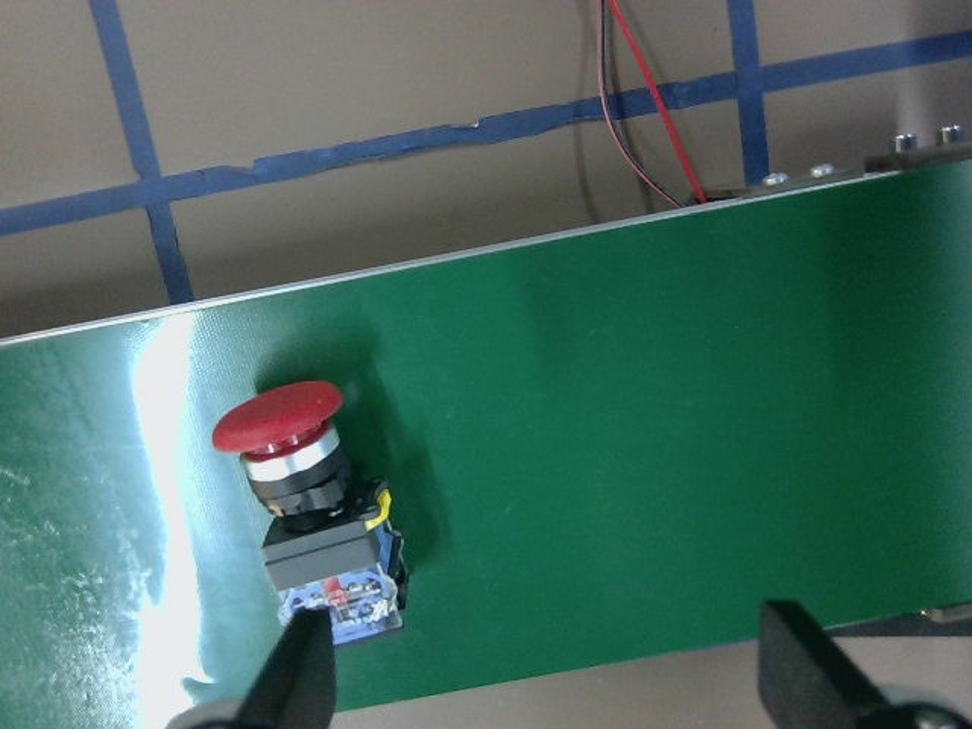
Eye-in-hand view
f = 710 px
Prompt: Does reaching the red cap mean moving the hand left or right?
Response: From the hand's current position, the red cap is to the left.

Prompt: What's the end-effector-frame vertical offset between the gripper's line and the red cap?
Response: In the gripper's frame, the red cap sits relative to its pointing line, up or down, at 38 mm up.

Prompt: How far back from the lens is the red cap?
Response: The camera depth at the red cap is 201 mm.

